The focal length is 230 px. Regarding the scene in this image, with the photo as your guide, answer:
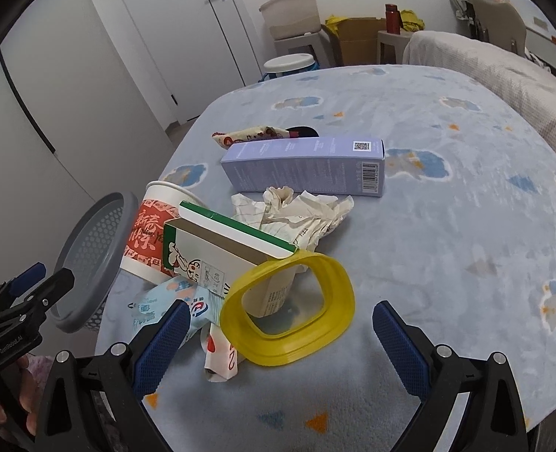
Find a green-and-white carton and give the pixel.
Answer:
(215, 253)

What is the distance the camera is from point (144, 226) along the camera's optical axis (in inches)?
6.50

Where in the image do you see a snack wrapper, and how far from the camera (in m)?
(252, 134), 0.232 m

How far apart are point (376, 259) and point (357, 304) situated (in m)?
0.037

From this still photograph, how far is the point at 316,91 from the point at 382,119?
0.169m

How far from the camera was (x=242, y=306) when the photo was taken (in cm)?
12.1

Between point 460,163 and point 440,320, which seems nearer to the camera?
point 440,320

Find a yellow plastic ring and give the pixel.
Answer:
(289,309)

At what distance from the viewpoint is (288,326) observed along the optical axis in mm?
147

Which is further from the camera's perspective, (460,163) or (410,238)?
(460,163)

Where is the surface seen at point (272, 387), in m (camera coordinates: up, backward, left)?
(-0.105, -0.122, 0.004)

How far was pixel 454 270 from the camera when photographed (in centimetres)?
13.1

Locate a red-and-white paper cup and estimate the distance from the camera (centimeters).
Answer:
(148, 235), 16.3 centimeters

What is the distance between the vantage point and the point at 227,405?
0.391ft

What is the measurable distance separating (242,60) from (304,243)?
1.835m

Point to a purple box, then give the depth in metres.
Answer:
(308, 164), 0.187 metres

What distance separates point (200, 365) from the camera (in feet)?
0.467

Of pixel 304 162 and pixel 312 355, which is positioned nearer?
pixel 312 355

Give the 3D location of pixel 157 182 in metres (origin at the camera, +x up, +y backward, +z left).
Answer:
(0.039, -0.179, 0.106)

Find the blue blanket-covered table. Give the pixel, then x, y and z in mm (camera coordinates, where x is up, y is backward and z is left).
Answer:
[449, 220], at (7, -155, -147)

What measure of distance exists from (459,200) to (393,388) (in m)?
0.170

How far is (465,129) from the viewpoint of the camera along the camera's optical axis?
0.714 feet

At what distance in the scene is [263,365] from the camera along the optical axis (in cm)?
12.3
